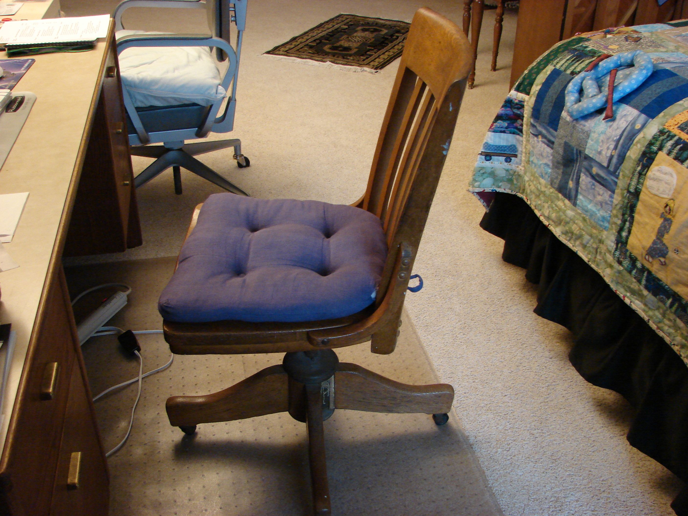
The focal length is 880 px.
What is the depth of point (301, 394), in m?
2.048
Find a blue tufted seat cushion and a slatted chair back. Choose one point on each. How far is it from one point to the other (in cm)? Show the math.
Blue tufted seat cushion: pixel (276, 261), depth ≈ 183.2 cm
Slatted chair back: pixel (416, 131), depth ≈ 183.4 cm
Offset in the image plane ≈ 39.8 cm
Depth offset = 183.4 - 183.2 = 0.2 cm
Distance = √(offset in the image plane² + depth offset²) = √(39.8² + 0.2²) = 39.8 cm
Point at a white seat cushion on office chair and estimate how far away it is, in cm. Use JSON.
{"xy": [169, 74], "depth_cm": 261.3}
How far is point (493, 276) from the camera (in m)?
2.657
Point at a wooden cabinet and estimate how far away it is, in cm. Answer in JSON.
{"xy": [105, 178], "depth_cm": 234.3}
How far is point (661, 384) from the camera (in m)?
2.040
